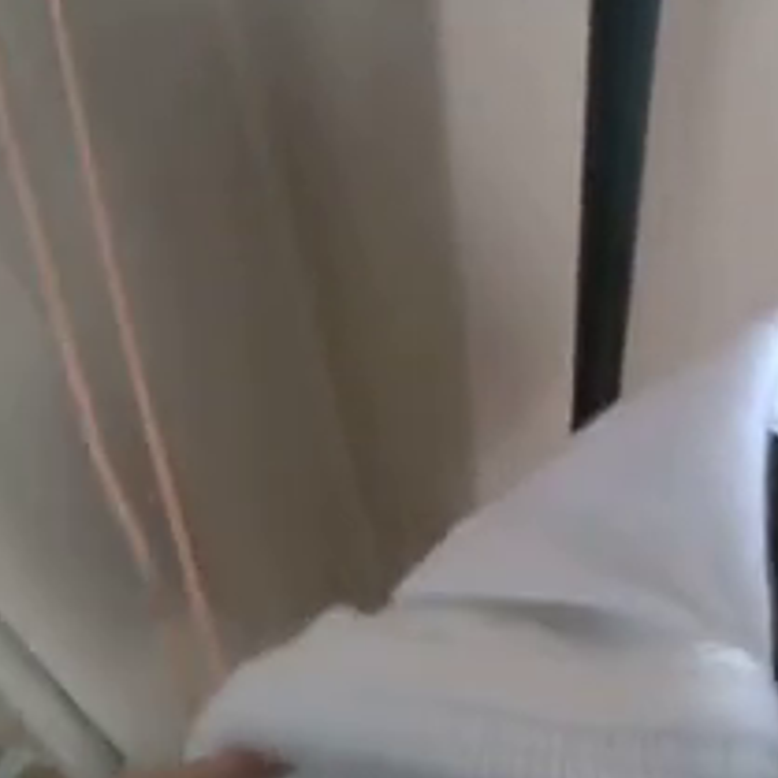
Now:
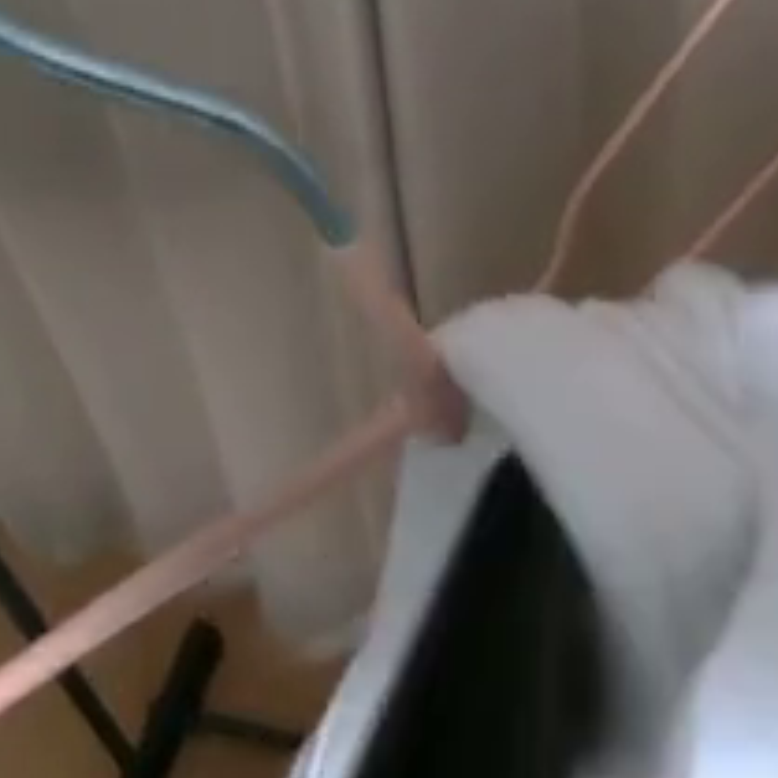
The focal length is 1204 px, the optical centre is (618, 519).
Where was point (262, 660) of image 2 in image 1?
out of view
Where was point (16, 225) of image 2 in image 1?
out of view
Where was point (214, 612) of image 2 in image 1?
out of view
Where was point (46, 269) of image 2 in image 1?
out of view
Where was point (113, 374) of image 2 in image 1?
out of view
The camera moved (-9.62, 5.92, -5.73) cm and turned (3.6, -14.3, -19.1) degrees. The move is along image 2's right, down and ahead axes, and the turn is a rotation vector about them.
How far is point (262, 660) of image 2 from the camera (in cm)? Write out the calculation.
Same point in image 1: out of view, so can't triangulate
Estimated depth ≈ 142.1 cm
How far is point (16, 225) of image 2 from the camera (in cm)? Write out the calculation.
Same point in image 1: out of view, so can't triangulate
Estimated depth ≈ 92.1 cm
